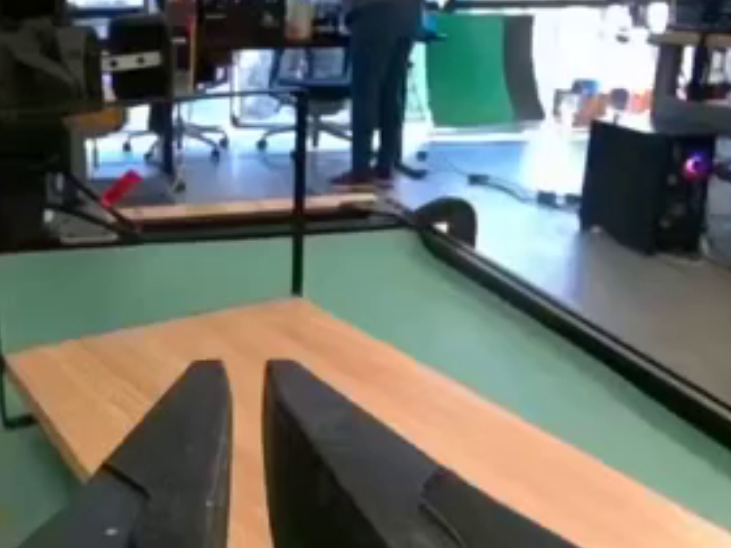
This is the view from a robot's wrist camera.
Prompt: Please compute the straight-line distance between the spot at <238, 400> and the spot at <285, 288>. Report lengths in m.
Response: 0.254 metres.

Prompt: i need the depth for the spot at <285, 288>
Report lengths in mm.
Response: 654 millimetres.

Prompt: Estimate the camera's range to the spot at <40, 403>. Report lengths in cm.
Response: 39.0 centimetres.

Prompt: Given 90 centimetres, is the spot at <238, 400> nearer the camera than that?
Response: Yes.

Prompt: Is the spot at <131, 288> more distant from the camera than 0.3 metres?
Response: Yes.

